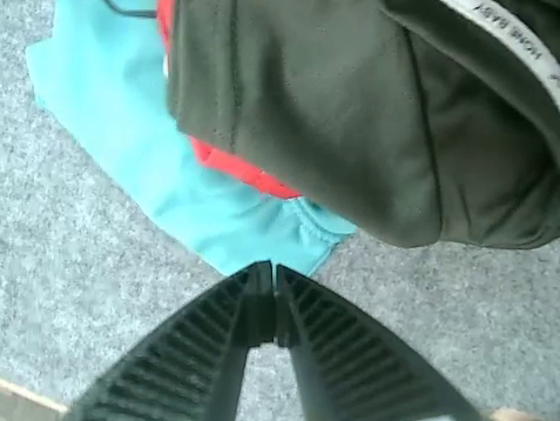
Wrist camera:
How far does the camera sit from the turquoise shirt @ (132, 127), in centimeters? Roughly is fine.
22 cm
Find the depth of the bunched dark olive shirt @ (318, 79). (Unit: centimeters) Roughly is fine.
17 cm
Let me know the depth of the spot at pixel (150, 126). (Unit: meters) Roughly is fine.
0.22 m
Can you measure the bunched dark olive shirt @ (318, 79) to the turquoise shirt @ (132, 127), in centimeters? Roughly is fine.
9 cm
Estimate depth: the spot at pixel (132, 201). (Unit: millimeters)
274 mm
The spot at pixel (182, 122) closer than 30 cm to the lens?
yes
